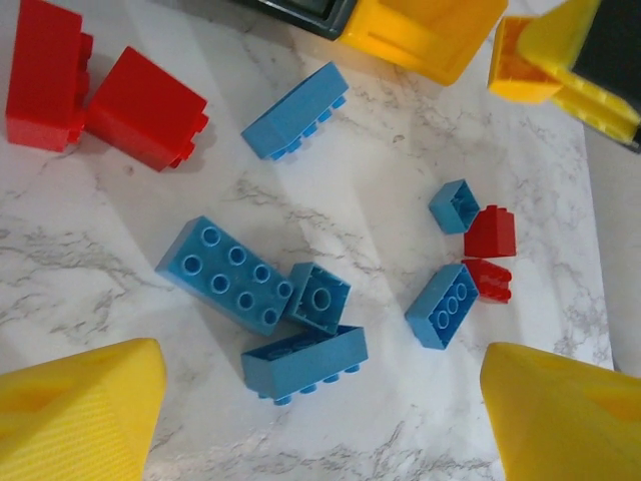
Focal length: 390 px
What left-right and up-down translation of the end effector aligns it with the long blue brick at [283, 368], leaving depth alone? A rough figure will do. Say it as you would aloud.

left: two centimetres, down: eight centimetres

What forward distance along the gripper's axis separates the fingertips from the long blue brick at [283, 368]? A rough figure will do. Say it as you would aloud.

seven centimetres

